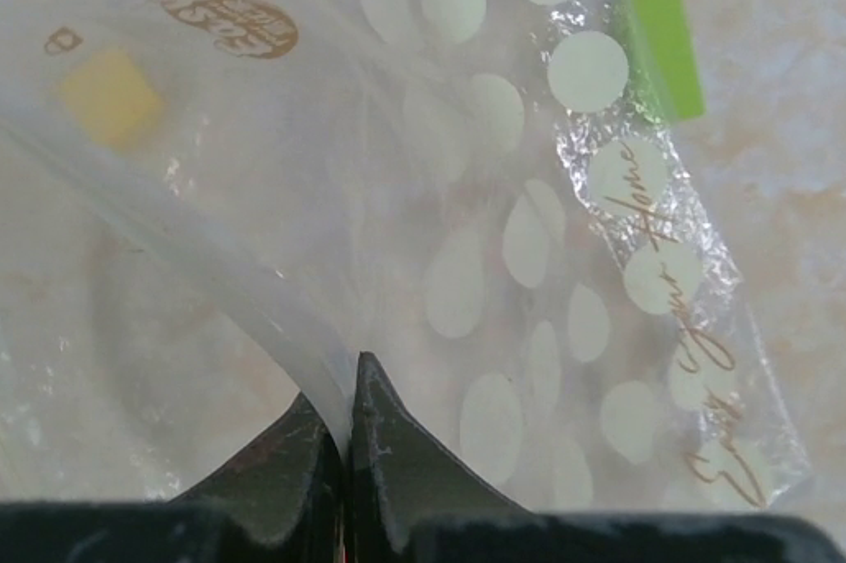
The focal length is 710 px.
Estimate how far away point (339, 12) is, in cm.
27.0
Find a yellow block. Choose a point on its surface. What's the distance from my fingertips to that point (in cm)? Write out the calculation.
Where the fingertips would meet: at (349, 365), depth ~ 14.9 cm
Yellow block: at (114, 102), depth ~ 25.3 cm
Forward = object depth - fingertip depth = 25.3 - 14.9 = 10.4 cm
Right of the fingertips ~ -8.7 cm
Down from the fingertips ~ -7.9 cm
Total distance = sqrt(forward**2 + right**2 + down**2) = sqrt(10.4**2 + (-8.7)**2 + (-7.9)**2) = 15.7 cm
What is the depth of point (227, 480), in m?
0.08
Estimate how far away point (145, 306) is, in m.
0.26
